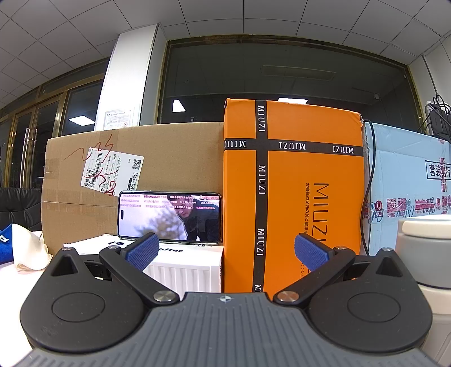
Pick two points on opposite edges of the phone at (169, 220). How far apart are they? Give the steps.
Actual span: about 7.3 cm
Endpoints: (169, 241), (170, 191)
Span in pixels = sqrt((170 - 169)^2 + (241 - 191)^2) = 50 px
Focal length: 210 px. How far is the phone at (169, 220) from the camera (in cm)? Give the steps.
Distance = focal length * actual span / span in pixels = 210 * 7.3 / 50 = 30.7 cm
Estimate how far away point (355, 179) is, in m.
0.263
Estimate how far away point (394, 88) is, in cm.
216.0
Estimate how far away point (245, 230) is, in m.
0.260
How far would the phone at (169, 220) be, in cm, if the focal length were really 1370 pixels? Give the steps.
Distance = focal length * actual span / span in pixels = 1370 * 7.3 / 50 = 200.0 cm
